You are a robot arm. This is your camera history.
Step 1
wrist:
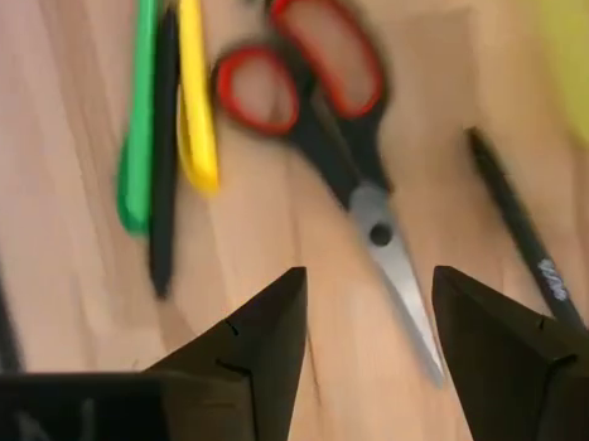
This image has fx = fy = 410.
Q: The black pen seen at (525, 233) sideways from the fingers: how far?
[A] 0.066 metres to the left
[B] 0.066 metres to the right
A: B
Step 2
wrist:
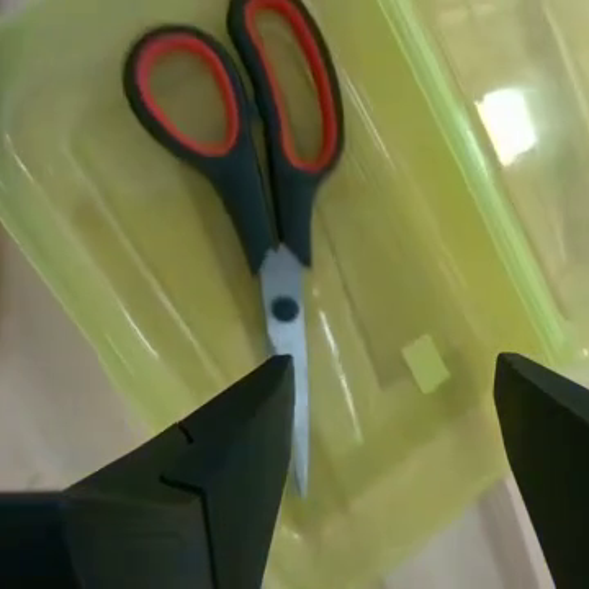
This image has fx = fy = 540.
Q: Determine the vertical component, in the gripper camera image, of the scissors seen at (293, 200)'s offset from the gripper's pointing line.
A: 0.019 metres up
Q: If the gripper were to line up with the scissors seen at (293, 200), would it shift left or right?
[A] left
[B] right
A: A
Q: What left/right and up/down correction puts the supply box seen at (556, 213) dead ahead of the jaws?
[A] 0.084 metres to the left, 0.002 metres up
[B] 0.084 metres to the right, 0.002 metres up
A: B
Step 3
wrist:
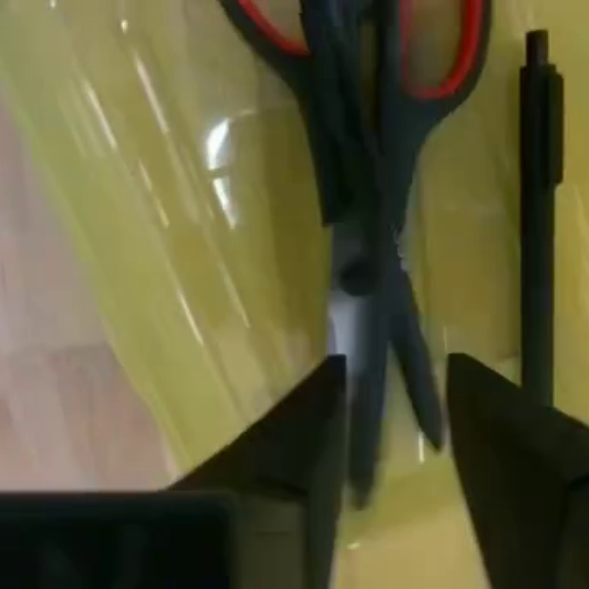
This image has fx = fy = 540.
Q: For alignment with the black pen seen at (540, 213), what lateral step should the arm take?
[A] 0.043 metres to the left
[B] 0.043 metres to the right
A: B
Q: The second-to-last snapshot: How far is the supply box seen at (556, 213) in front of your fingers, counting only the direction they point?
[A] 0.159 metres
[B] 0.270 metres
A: A
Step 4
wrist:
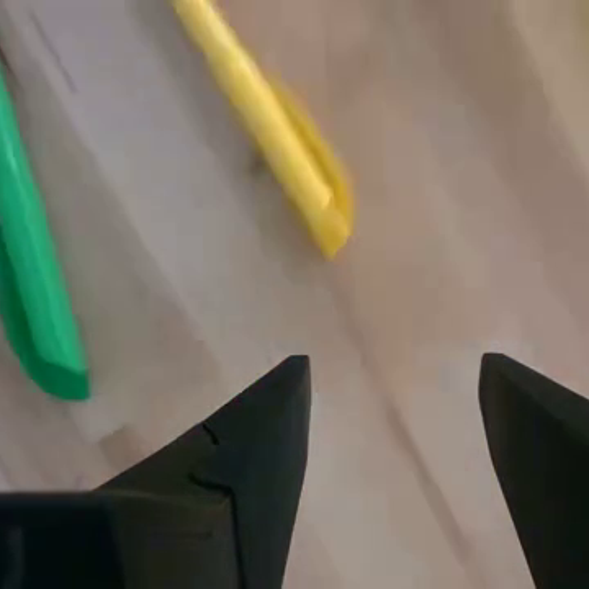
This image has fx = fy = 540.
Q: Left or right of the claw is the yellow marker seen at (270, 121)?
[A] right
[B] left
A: B
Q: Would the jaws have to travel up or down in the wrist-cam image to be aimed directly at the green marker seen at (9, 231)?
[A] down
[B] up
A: B
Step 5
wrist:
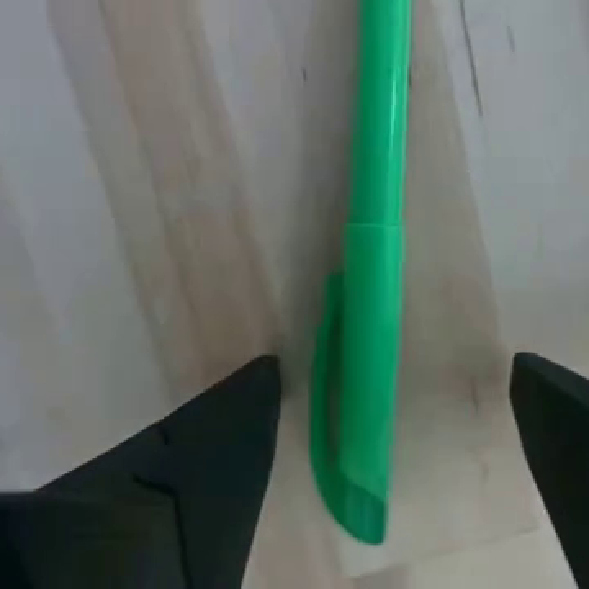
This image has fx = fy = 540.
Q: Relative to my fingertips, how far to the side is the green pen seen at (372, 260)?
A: 0.008 metres to the left
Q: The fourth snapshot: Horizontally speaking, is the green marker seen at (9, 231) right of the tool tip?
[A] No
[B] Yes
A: A
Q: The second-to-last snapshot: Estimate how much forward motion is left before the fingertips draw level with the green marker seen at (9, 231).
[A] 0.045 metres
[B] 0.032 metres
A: A
